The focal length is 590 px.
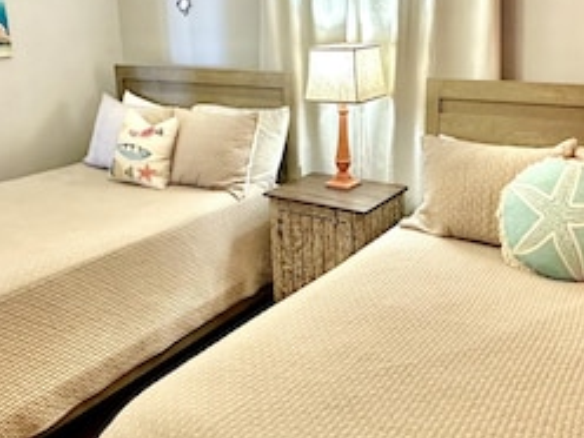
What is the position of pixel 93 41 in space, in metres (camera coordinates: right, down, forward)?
(-1.20, -1.10, 3.60)

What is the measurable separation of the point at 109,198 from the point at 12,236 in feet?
1.64

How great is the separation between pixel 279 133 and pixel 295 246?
2.01ft

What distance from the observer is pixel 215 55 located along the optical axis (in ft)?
10.8

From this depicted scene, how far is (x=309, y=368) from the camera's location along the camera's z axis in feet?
4.53

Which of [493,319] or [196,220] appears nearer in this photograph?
[493,319]

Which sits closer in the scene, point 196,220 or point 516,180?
point 516,180

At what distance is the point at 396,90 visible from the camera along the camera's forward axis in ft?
8.63

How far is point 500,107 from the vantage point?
2.30 metres

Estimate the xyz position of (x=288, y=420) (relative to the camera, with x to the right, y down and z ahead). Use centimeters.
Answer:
(0, 39, 121)

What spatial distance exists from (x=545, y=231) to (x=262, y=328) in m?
0.88

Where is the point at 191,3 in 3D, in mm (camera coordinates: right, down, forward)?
(-554, -1226, 3277)

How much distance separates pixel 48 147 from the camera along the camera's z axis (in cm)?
355

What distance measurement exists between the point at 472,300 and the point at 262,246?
137 centimetres

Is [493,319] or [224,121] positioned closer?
[493,319]

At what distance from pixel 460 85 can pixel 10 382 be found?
1.93 m

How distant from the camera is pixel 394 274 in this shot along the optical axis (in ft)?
5.99

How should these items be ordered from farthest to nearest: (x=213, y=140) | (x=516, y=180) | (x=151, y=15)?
(x=151, y=15) → (x=213, y=140) → (x=516, y=180)

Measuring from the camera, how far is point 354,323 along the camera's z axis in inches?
61.6

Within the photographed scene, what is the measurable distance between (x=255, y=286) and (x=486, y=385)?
5.48 feet

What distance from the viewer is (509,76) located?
2347 millimetres

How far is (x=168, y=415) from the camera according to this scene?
4.14 feet

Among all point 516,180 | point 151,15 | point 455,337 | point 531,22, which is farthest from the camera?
point 151,15
